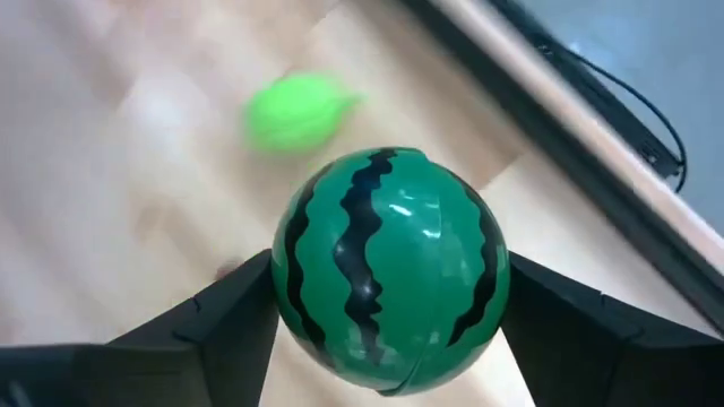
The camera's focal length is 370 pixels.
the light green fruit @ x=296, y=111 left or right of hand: left
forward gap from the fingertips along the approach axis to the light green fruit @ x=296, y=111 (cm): 13.9
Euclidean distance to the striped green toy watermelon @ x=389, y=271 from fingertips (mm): 38
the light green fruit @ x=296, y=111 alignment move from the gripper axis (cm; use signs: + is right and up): [-5.0, 2.8]
